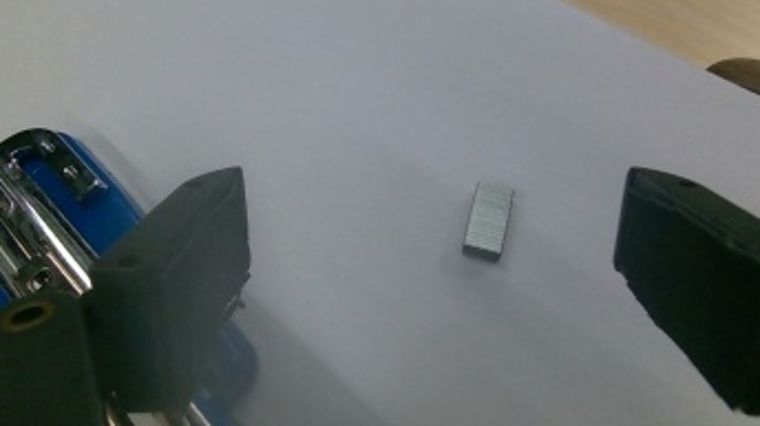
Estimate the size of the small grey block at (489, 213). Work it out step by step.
Physical size ≈ 2.5 cm
Endpoints: (480, 257), (496, 186)
Size in pixels = sqrt((496 - 480)^2 + (257 - 186)^2) = 73 px
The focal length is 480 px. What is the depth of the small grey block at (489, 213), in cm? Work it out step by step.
Depth = focal length * physical size / size in pixels = 480 * 2.5 / 73 = 16.4 cm
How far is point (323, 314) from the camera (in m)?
0.154
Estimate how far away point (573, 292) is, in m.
0.151
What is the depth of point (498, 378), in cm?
14.1
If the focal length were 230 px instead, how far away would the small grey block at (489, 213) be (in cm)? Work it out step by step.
Depth = focal length * physical size / size in pixels = 230 * 2.5 / 73 = 7.9 cm
